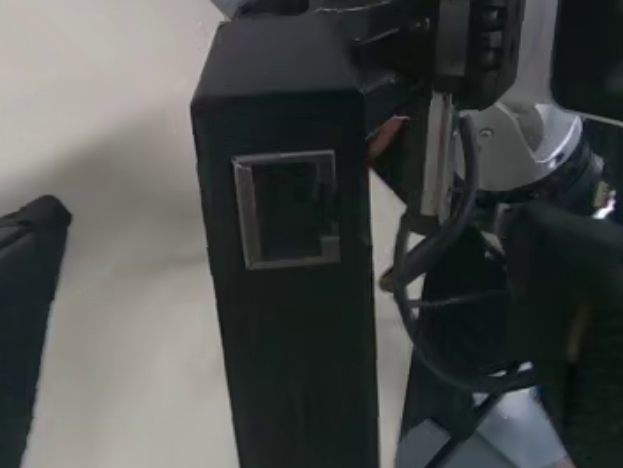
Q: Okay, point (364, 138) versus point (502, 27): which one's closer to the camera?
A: point (364, 138)
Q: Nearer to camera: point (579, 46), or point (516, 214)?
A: point (516, 214)
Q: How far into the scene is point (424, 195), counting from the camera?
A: 199 mm
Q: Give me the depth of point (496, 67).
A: 167 mm
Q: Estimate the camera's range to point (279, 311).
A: 98 mm
